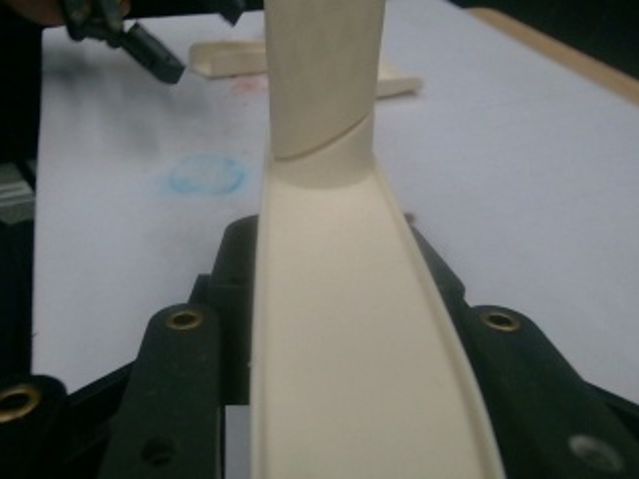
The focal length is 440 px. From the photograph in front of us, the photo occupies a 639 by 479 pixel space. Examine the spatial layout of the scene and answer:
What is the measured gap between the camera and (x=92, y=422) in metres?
0.06

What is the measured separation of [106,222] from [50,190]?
2.07 inches

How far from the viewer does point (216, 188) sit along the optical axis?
0.904ft

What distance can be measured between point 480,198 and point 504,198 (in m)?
0.02

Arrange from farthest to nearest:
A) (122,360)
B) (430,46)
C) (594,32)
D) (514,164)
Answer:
(594,32)
(430,46)
(514,164)
(122,360)

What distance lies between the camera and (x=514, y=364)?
65mm

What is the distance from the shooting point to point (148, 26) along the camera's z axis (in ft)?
1.50

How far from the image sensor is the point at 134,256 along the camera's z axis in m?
0.23

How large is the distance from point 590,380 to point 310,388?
0.19 m

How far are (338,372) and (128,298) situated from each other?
172 mm

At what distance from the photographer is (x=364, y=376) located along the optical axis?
2.67 inches

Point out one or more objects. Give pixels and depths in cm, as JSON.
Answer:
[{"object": "dustpan", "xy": [230, 54], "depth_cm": 37.6}]

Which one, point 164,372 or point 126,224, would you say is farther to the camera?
point 126,224

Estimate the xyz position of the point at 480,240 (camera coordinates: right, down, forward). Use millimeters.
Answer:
(94, 1, 265)

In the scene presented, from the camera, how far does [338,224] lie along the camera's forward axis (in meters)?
0.09

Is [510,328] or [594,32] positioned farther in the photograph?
[594,32]

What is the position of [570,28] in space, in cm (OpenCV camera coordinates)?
(73.0, -61.8, 132.9)

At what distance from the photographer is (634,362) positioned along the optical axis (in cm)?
21.6
